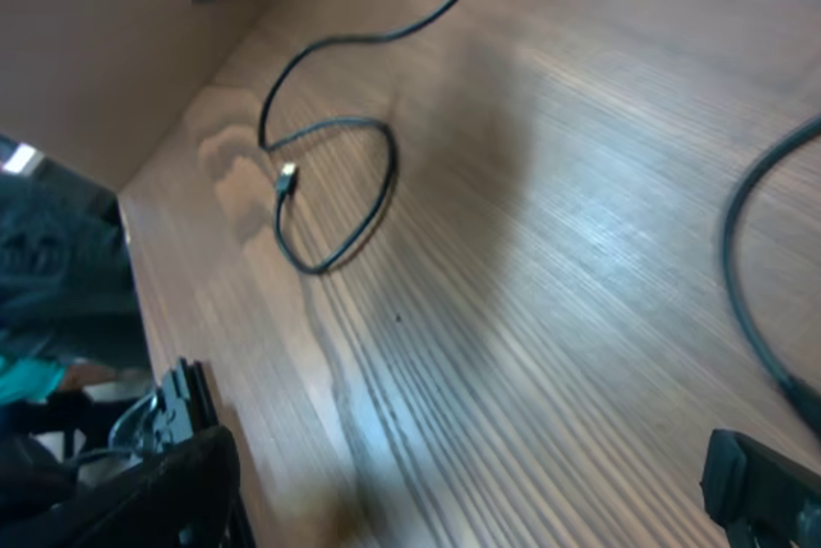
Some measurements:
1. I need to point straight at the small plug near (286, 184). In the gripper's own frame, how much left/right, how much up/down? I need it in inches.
left 6.8, then down 1.6
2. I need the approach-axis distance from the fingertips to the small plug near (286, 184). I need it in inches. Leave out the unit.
14.1
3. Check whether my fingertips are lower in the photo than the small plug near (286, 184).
yes
